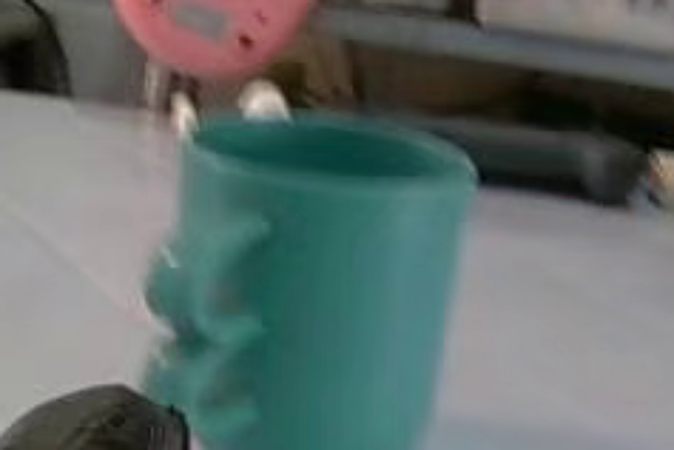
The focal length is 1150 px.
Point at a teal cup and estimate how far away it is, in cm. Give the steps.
Location: (302, 283)
Edges: (151, 269), (445, 324)
Apparent size = √((445 − 151)² + (324 − 269)²) = 299 px
Actual size ≈ 8.0 cm
Distance from the camera = focal length × actual size / apparent size = 1150 × 8.0 / 299 = 30.8 cm
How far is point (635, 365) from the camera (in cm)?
46.9
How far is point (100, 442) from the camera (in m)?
0.083
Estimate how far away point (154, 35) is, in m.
0.708
